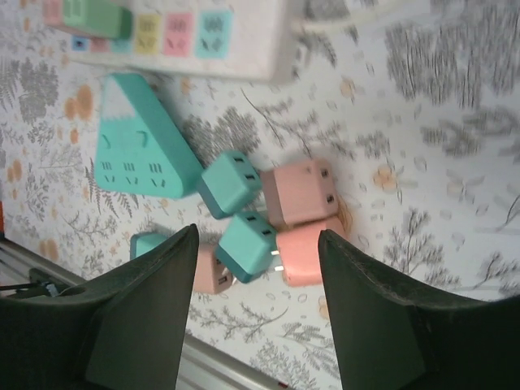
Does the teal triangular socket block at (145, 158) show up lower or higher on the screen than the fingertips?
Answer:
higher
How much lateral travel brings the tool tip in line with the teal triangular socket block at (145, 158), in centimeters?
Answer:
left 10.7 cm
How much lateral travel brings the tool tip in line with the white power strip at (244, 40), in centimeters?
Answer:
left 1.1 cm
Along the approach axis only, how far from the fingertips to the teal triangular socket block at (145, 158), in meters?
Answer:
0.134 m
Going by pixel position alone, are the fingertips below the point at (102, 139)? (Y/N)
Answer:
Y
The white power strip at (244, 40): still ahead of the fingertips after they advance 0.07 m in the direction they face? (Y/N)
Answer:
Y
